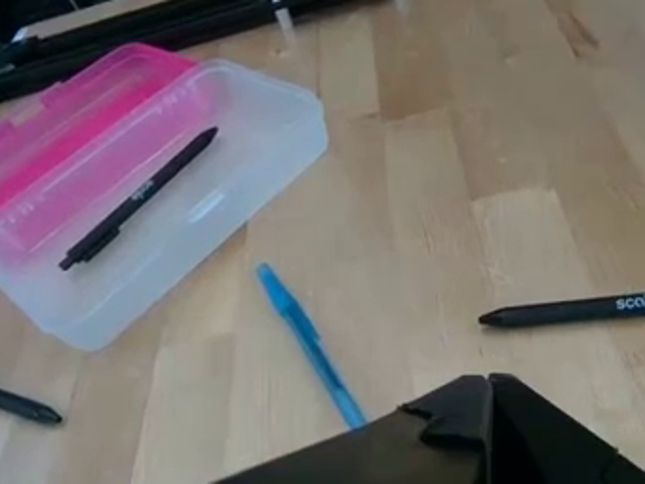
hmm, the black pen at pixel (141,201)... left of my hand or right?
left

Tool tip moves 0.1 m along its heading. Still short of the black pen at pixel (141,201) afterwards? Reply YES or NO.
YES

